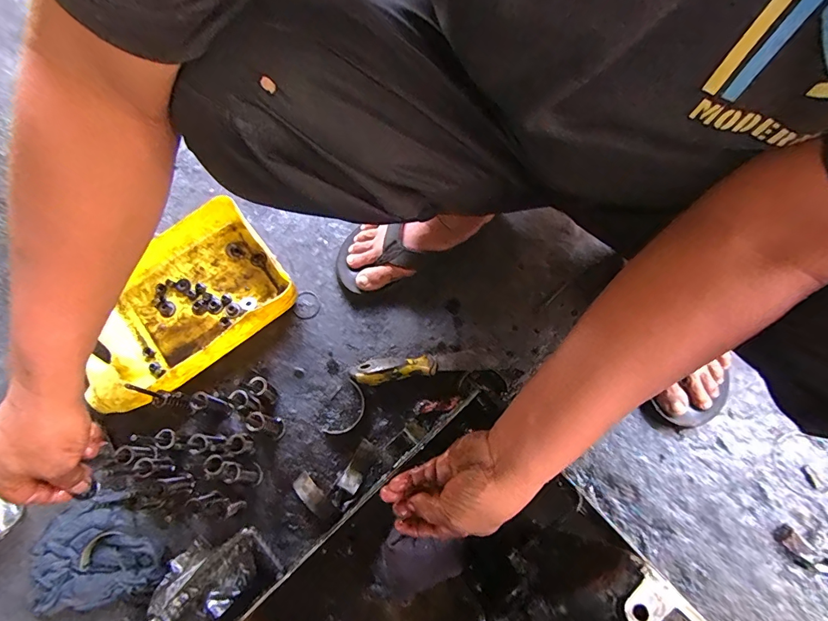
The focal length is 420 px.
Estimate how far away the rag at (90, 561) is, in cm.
49.9
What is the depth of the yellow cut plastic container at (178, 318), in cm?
55.7
